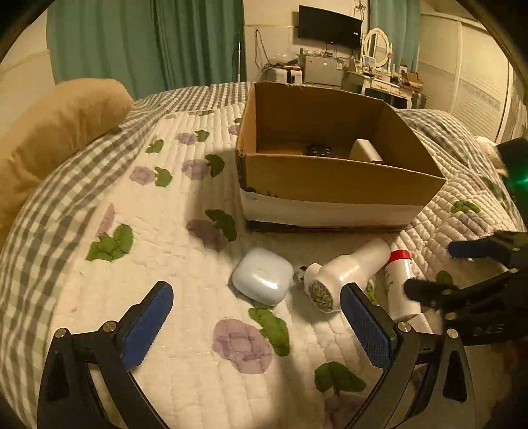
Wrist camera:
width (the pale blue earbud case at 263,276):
4.8 centimetres
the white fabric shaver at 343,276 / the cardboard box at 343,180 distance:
7.8 centimetres
